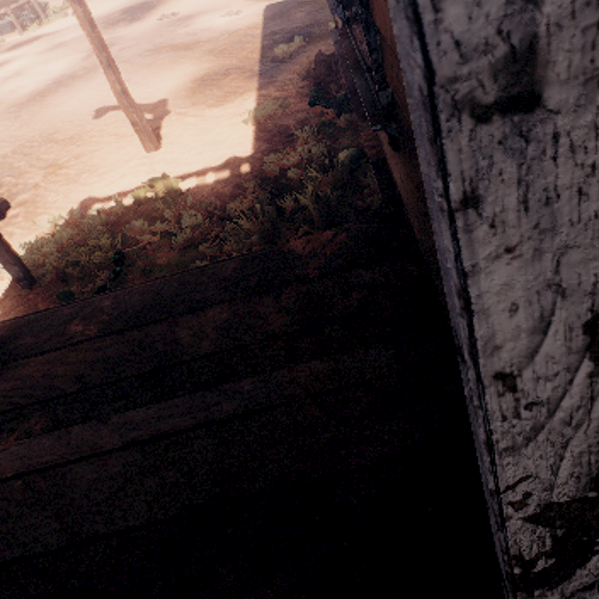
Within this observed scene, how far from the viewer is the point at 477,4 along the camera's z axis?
41 cm

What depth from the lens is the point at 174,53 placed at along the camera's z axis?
1168cm

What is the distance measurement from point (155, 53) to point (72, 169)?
545 centimetres

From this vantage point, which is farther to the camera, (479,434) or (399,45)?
(479,434)

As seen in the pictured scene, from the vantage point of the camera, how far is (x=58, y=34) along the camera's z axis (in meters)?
17.3

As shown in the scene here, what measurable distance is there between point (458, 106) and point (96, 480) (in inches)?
91.2

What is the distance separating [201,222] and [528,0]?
5.38m

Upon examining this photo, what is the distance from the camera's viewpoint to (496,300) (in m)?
0.62

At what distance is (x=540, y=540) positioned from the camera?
1018 millimetres

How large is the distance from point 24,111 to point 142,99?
3055 mm

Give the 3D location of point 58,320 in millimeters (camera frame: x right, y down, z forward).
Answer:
(-1355, 94, 3379)

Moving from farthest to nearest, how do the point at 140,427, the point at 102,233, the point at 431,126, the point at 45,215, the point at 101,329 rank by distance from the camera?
1. the point at 45,215
2. the point at 102,233
3. the point at 101,329
4. the point at 140,427
5. the point at 431,126

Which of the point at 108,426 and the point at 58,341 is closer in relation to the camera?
the point at 108,426

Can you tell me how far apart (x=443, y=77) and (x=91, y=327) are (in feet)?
10.0

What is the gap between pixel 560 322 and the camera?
652mm

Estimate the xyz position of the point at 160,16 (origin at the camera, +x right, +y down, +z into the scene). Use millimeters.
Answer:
(-3864, -8081, 15232)

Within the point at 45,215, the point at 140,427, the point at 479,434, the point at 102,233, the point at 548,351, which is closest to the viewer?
the point at 548,351

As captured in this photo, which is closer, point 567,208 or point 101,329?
point 567,208

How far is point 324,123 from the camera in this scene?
6.75 m

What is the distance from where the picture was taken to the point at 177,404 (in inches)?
101

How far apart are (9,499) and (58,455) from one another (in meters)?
0.22

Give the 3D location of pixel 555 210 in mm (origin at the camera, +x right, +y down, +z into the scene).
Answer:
(273, -96, 542)

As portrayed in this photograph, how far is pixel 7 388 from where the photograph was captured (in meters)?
3.03
